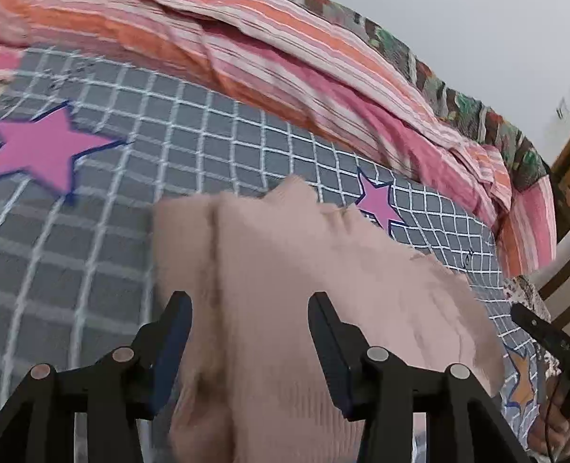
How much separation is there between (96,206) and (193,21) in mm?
325

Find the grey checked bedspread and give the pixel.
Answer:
(18, 275)

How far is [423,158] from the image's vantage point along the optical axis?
1.678 feet

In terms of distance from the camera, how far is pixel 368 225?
1.238 feet

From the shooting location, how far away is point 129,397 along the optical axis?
60 millimetres

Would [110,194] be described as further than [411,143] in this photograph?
No

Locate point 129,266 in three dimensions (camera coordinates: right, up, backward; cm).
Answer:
(-10.5, -2.5, -17.8)

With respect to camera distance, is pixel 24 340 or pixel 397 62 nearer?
pixel 24 340

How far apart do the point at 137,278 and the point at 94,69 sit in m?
0.30

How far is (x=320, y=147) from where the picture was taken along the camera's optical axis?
0.43 meters

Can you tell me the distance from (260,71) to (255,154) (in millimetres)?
140

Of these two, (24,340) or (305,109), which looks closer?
(24,340)

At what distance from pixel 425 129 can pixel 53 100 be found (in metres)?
0.61

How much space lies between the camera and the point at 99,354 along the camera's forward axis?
129 millimetres

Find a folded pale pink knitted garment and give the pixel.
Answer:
[302, 275]

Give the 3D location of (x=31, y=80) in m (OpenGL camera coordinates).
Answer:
(-0.322, 0.199, -0.231)

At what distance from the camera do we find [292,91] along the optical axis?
0.41 metres

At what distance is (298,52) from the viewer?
379 mm

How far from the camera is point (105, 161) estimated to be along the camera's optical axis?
237 mm
